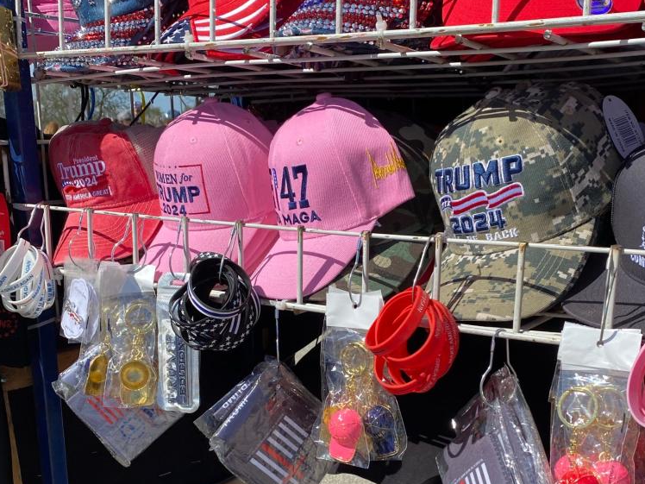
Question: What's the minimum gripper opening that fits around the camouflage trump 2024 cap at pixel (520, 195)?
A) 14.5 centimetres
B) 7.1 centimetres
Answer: A

